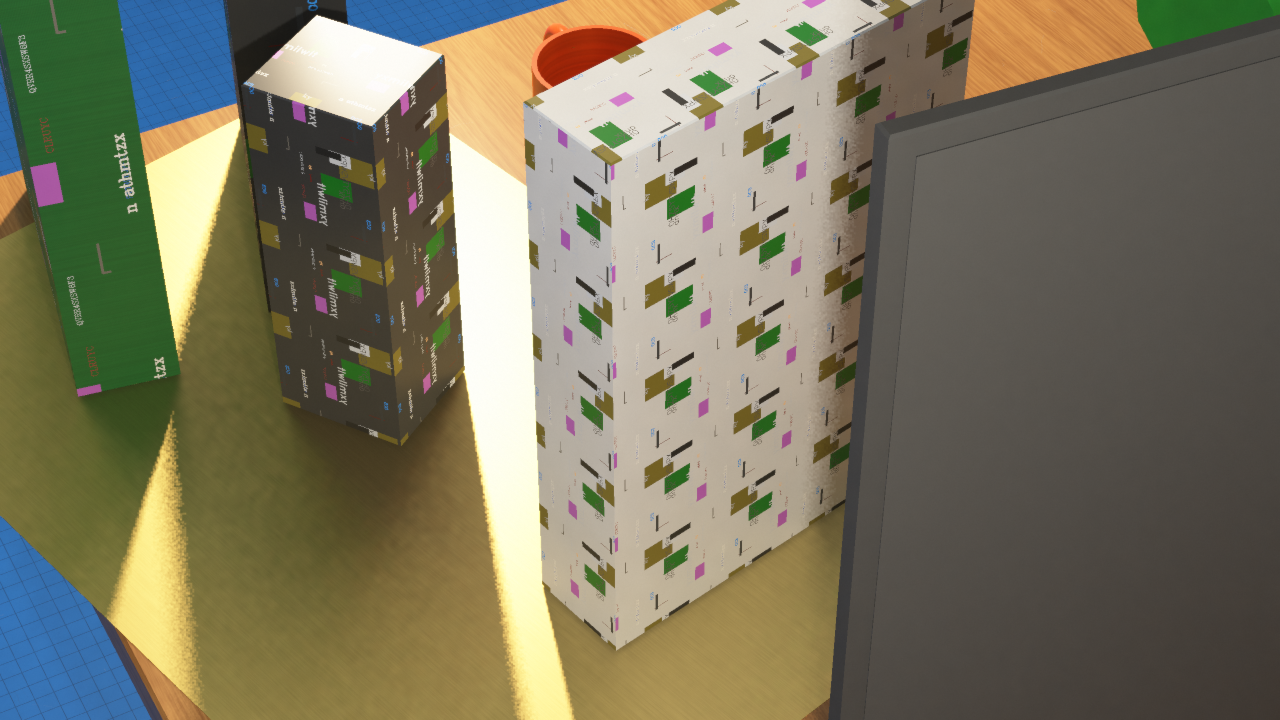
<question>Find out if the spot at (892,266) is farther than 13 in from the camera
a. Yes b. No</question>
<answer>a.</answer>
<question>Find out if the box at pixel (358,225) is farther than 30 in from the camera
a. Yes b. No</question>
<answer>a.</answer>
<question>Find out if the spot at (397,228) is farther than 100 in from the camera
a. No b. Yes</question>
<answer>a.</answer>
<question>Find out if the spot at (833,319) is farther than 23 in from the camera
a. No b. Yes</question>
<answer>b.</answer>
<question>Find out if the spot at (408,81) is farther than 100 in from the camera
a. No b. Yes</question>
<answer>a.</answer>
<question>Find out if the spot at (114,473) is farther than 30 in from the camera
a. Yes b. No</question>
<answer>a.</answer>
<question>Does the spot at (785,440) fall at a range of less than 99 in from the camera?
a. No b. Yes</question>
<answer>b.</answer>
<question>Q: distance between the spot at (785,440) and the box at pixel (358,225)?
a. 6.1 in b. 2.9 in c. 9.0 in d. 4.2 in</question>
<answer>c.</answer>
